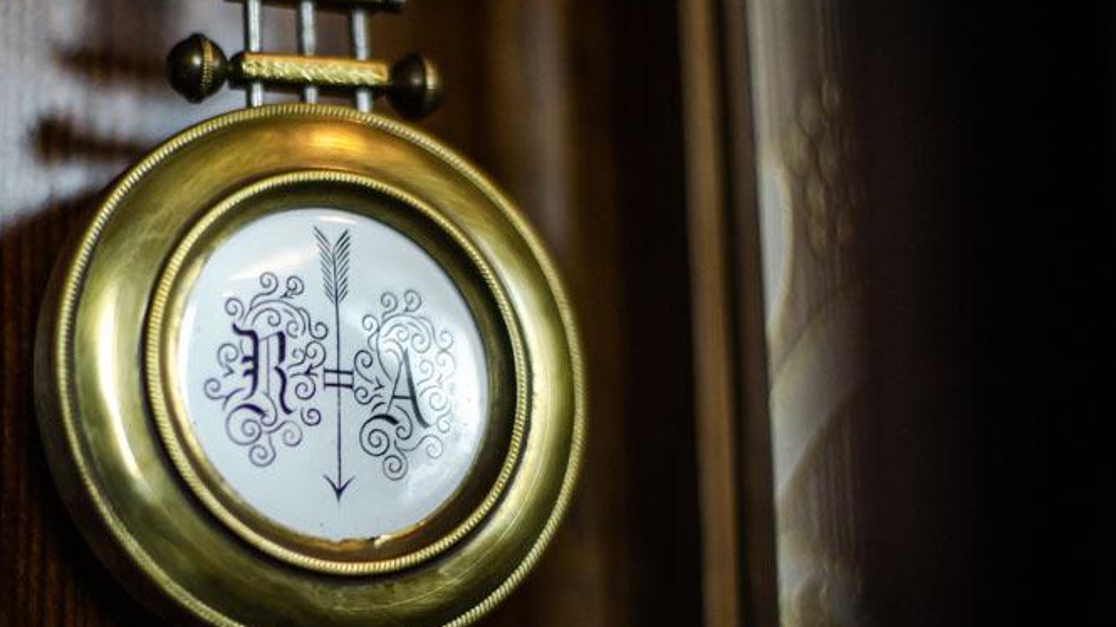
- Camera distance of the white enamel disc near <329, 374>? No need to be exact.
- 60 centimetres
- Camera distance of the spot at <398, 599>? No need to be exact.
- 59 centimetres
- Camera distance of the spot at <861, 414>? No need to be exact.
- 66 centimetres
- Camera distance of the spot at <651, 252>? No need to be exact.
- 66 centimetres
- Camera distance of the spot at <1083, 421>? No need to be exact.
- 63 centimetres
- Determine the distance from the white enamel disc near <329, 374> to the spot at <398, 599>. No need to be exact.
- 5 centimetres
